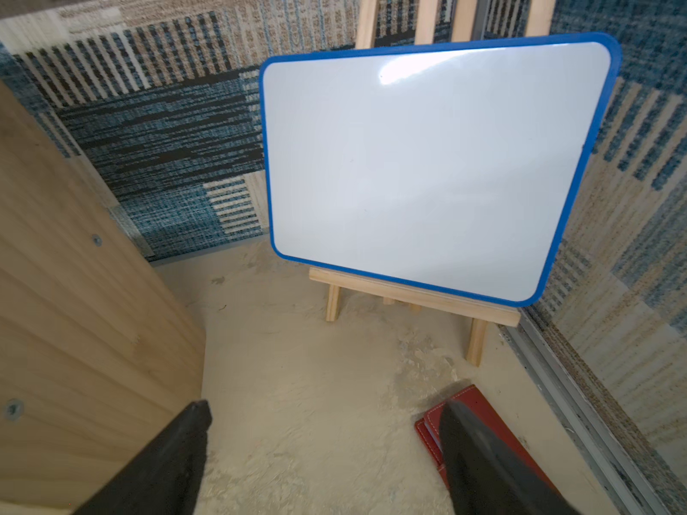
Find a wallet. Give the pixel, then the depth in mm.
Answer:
(429, 438), 297 mm

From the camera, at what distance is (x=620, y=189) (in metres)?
0.277

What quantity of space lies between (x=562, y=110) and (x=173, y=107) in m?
0.461

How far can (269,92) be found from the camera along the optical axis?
0.302 m

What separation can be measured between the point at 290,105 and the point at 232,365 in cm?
30.6

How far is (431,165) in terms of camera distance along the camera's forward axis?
0.914 feet

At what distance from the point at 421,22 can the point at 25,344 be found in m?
0.351

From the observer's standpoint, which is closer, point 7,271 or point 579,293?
point 7,271

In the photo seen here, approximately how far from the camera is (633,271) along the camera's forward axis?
0.283m

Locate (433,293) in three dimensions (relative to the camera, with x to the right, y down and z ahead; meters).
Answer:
(0.095, 0.036, 0.319)

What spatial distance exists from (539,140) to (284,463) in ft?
1.212

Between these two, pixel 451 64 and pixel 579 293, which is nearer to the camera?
pixel 451 64

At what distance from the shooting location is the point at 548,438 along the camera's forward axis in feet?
0.997

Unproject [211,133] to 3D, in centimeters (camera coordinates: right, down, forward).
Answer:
(-20.7, -18.1, 43.7)

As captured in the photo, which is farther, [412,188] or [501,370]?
[501,370]

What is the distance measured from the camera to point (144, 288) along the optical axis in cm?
28.4

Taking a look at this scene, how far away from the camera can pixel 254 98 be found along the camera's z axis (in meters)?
0.421

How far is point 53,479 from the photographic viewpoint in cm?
15.5
